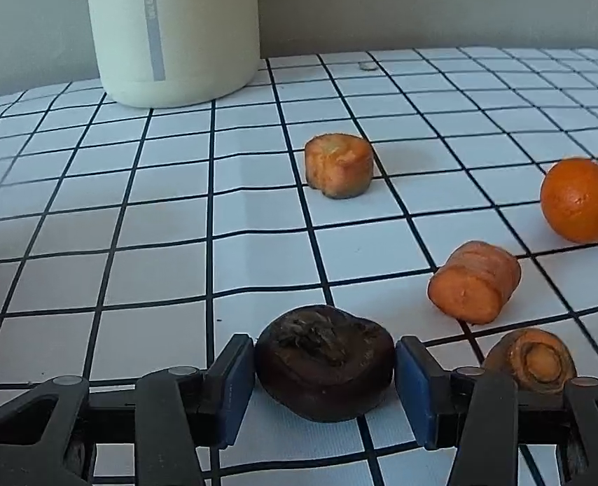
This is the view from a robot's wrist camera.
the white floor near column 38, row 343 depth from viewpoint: 19.2 centimetres
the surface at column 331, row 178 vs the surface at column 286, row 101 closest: The surface at column 331, row 178
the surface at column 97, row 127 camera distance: 36.1 centimetres
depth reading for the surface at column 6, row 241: 24.9 centimetres
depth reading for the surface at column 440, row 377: 10.9 centimetres
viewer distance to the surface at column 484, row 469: 6.8 centimetres
